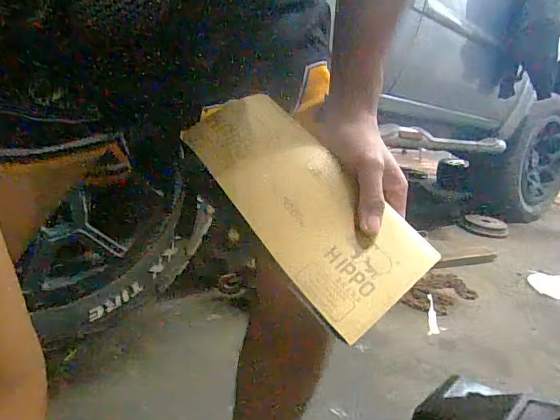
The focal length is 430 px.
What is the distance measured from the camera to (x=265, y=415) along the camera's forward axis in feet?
1.958

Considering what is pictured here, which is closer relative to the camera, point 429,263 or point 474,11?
point 429,263

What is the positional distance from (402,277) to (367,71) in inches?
7.87

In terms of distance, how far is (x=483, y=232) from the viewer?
211.5cm

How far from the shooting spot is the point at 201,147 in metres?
0.367

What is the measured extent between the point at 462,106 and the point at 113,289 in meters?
1.649

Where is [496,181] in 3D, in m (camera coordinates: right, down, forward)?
(1.116, -0.146, 2.240)

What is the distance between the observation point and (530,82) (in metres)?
1.862

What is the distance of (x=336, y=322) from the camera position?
338 millimetres

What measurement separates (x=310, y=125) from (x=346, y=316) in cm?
21.2

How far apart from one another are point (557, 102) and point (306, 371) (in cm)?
231.5

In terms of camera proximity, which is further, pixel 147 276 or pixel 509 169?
pixel 509 169

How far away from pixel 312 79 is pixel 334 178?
0.141m

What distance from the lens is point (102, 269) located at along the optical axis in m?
0.862

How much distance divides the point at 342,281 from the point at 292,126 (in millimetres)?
158

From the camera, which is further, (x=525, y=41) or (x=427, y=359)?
(x=525, y=41)

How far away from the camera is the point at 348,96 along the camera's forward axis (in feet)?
1.407

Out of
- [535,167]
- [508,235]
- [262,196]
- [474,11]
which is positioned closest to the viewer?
[262,196]

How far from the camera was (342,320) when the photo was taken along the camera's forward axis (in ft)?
1.117

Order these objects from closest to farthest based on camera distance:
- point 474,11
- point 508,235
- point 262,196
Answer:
point 262,196, point 474,11, point 508,235

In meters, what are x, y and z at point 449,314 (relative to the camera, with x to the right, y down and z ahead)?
(0.551, 0.340, 1.409)

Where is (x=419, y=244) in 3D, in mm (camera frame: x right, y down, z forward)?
(126, 31, 391)

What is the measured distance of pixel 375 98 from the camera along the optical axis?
421mm
